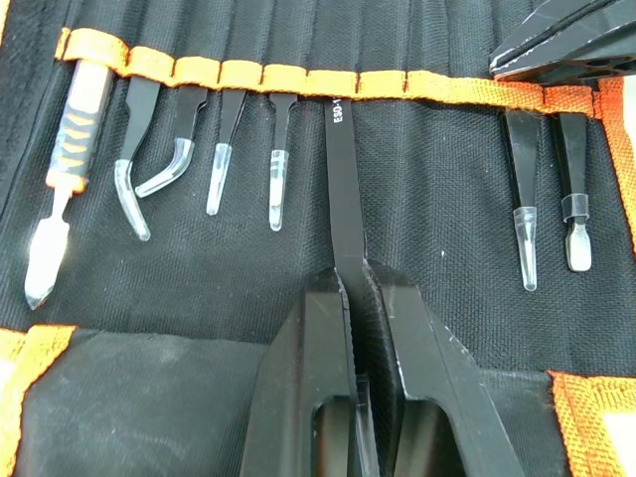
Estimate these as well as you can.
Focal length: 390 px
(1) Ranking the surface at column 88, row 394 and the orange strip near column 269, row 77 by distance from the camera, which comes out farther?
Solution: the orange strip near column 269, row 77
(2) how far away is the surface at column 567, row 338 from the camera in this shot
Solution: 4.2 inches
(3) Find the depth of the surface at column 310, row 114.
Solution: 5.0 inches
(4) What's the distance from my viewpoint to the surface at column 263, row 170?
Solution: 4.8 inches
(5) Tell me if the surface at column 391, row 143 is nearer to the camera than 10 inches. (yes/no)
Solution: yes
(6) Can you tell how far the surface at column 612, row 110 is from the camera?
Solution: 5.0 inches
